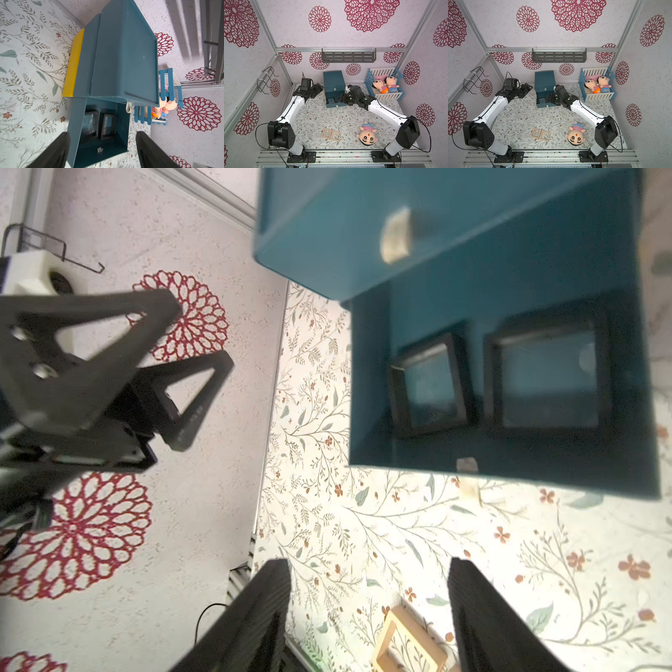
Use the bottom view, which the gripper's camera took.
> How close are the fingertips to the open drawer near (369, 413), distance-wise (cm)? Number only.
16.9
